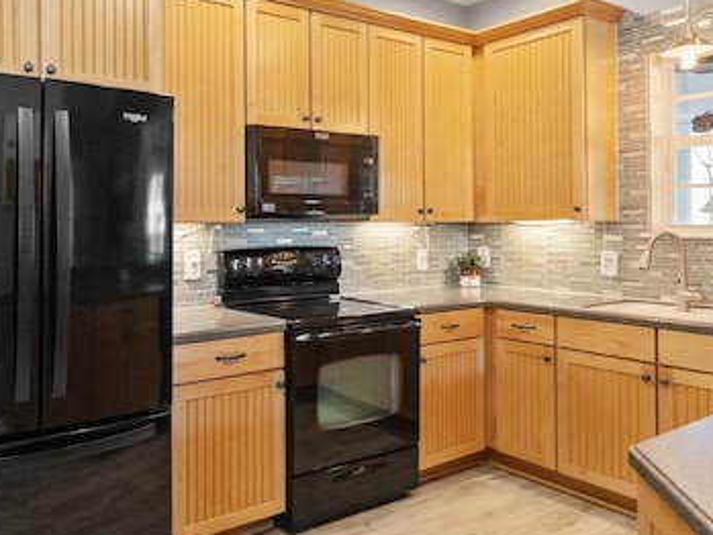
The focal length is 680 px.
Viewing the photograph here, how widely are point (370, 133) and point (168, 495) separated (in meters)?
2.14

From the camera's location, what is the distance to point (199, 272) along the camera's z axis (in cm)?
320

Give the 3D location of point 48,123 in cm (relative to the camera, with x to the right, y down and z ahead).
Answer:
(-94, -44, 196)

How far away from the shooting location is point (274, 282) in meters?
3.42

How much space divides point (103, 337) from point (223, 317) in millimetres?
870

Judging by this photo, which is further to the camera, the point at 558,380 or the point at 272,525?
the point at 558,380

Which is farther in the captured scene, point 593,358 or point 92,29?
point 593,358

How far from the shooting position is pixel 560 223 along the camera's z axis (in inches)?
163

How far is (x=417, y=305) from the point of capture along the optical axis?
347 centimetres

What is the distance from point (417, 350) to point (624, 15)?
2.08 meters

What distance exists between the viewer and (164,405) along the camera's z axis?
229 centimetres

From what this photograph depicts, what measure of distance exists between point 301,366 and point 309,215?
2.59ft

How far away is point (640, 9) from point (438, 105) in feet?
3.57

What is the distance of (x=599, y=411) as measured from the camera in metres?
3.33

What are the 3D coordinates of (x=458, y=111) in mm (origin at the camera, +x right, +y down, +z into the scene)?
(579, -917, 4125)

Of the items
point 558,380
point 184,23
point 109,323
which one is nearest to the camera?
point 109,323

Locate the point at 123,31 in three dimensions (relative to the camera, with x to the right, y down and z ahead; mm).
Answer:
(-847, -855, 2376)

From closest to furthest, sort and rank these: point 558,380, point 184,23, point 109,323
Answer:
point 109,323 < point 184,23 < point 558,380

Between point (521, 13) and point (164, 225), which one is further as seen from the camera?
point (521, 13)

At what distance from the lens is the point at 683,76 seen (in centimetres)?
378

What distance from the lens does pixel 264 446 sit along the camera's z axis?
2791mm

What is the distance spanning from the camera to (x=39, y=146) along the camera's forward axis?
1.95 metres

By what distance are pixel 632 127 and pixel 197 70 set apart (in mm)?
2300
